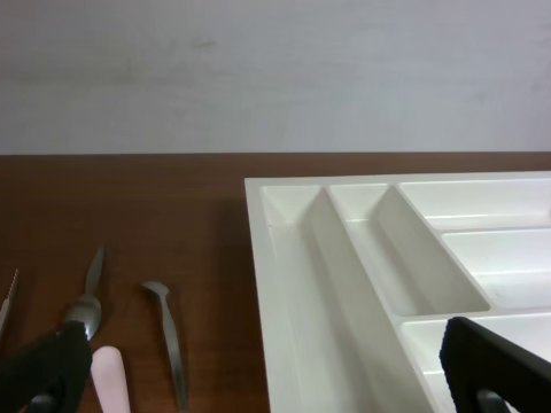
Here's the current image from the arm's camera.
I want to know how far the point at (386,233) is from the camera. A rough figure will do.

44 centimetres.

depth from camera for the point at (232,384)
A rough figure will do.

27 centimetres.

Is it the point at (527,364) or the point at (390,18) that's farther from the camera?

The point at (390,18).

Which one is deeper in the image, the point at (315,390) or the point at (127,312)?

The point at (127,312).

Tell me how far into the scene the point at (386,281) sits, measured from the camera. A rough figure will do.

37 centimetres.

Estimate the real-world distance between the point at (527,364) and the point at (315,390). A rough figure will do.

23 centimetres.

